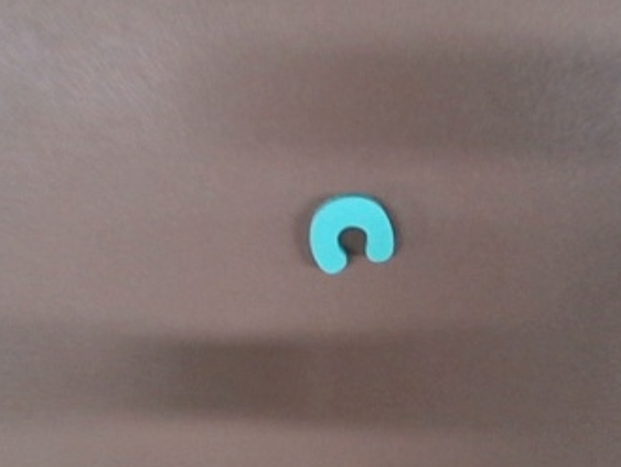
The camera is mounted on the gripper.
Give the depth of the point at (106, 123) relative to the camera. (Unit: cm) Digits only.
21.2
Point to a teal letter, then give the depth in cm. Write "None" for anything that's not in the picture.
(349, 206), 21.1 centimeters
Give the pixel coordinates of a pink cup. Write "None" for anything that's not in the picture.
None
